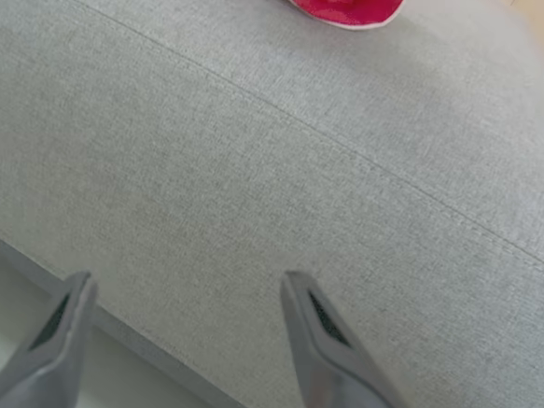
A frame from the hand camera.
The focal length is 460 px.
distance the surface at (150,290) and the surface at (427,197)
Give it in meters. 0.200 meters
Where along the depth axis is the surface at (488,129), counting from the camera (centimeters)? 33.1 centimeters
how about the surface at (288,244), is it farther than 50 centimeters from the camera no
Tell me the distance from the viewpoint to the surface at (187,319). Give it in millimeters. 339 millimeters
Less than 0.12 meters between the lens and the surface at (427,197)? no
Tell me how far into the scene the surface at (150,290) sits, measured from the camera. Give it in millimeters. 338 millimeters
